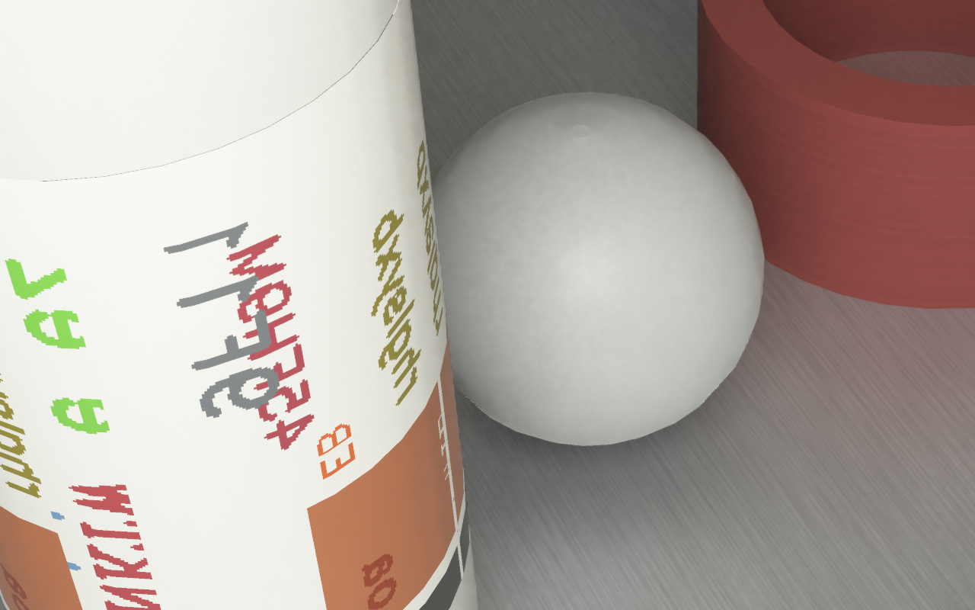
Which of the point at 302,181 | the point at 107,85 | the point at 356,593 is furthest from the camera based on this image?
the point at 356,593

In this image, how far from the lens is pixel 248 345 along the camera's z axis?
25.5 cm

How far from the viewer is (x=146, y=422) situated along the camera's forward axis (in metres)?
0.260

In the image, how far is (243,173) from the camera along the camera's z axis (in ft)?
0.782

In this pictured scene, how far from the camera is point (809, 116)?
0.400m

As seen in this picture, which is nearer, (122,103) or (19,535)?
(122,103)

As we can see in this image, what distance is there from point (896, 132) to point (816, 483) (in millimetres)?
69

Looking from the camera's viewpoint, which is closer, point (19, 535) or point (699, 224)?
point (19, 535)

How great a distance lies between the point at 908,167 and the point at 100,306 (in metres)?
0.200

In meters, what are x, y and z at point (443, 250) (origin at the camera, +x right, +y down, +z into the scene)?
(-0.008, -0.010, 0.368)

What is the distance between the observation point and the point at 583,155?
1.182ft

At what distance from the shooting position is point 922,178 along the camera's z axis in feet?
1.306

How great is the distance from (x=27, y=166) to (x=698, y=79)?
232mm

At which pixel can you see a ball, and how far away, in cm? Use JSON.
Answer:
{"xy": [594, 268], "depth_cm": 35.4}

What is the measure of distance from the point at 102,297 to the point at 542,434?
14.6cm

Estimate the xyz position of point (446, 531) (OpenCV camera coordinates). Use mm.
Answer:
(-6, 35, 313)

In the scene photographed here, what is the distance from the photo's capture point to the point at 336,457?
27.7 centimetres

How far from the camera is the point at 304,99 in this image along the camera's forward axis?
9.39 inches
